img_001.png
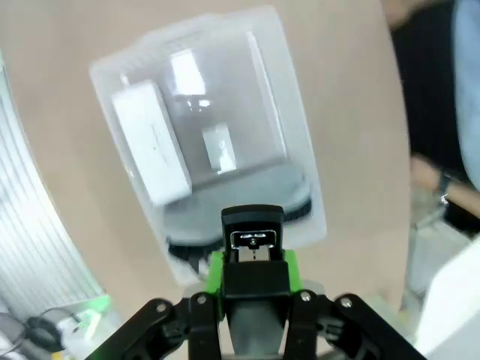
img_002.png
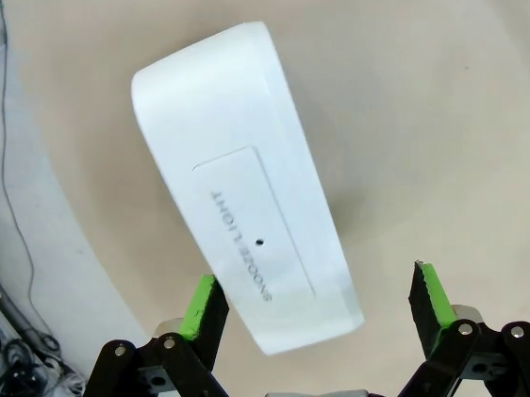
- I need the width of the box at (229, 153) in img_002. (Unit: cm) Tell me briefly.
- The physical width of the box at (229, 153) in img_002 comes out to 4.6 cm.
